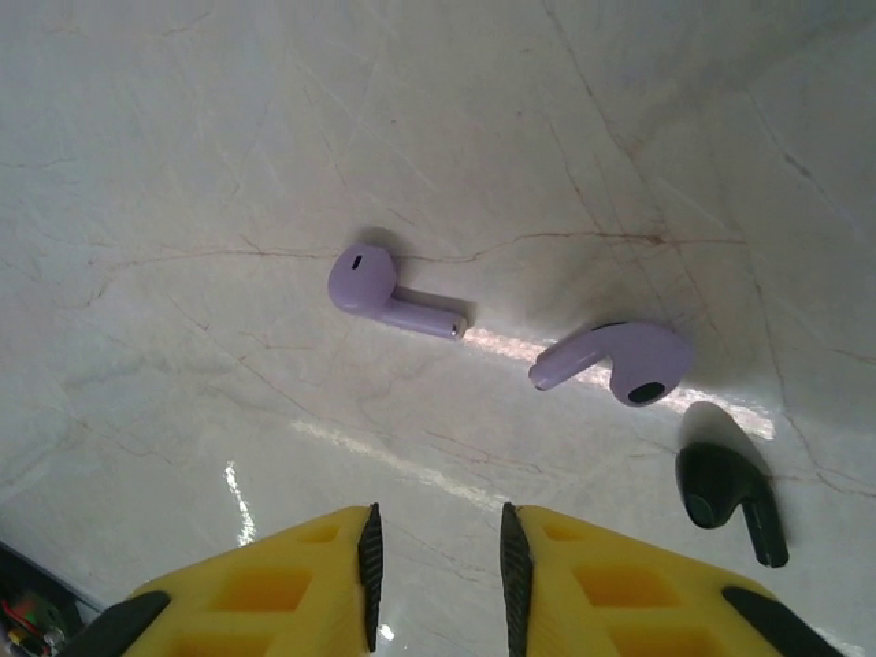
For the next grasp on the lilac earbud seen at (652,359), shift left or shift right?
right
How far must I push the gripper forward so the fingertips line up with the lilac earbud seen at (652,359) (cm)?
2.5 cm
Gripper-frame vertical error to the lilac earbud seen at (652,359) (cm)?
up: 2.1 cm
